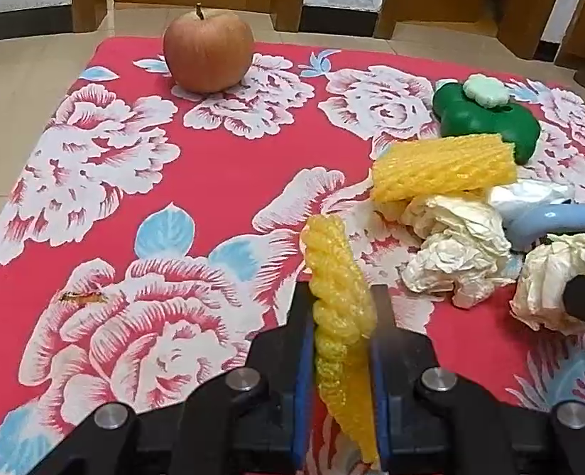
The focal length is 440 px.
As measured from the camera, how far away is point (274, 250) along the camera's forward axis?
0.226m

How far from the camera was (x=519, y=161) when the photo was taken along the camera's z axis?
0.303m

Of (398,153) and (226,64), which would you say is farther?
(226,64)

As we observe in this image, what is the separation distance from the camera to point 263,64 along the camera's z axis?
14.41 inches

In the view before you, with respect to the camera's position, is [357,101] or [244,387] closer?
[244,387]

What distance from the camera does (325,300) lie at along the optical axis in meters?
0.109

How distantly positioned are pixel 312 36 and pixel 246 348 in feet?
5.843

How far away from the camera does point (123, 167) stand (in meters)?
0.255

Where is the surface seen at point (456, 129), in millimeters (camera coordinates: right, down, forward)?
(122, -80, 304)

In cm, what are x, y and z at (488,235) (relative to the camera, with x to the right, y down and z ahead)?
(9.3, 0.1, 19.3)

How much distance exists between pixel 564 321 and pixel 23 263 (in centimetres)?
26.9

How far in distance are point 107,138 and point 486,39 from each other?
241.8 cm

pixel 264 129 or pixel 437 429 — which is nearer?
pixel 437 429

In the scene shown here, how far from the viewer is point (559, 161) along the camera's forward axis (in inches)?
12.55

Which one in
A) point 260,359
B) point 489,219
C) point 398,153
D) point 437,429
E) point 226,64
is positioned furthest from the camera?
point 226,64

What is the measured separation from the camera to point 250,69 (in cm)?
35.6

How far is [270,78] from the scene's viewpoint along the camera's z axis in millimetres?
350

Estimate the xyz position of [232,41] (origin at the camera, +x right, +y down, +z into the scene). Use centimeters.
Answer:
(-4.6, -13.9, 29.0)

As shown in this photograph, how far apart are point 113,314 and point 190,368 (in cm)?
4.5

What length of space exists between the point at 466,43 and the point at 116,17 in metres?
1.738

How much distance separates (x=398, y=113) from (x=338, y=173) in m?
0.101

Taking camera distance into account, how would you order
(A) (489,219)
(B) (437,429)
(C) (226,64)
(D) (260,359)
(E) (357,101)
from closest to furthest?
(B) (437,429), (D) (260,359), (A) (489,219), (C) (226,64), (E) (357,101)

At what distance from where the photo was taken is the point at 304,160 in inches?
11.02
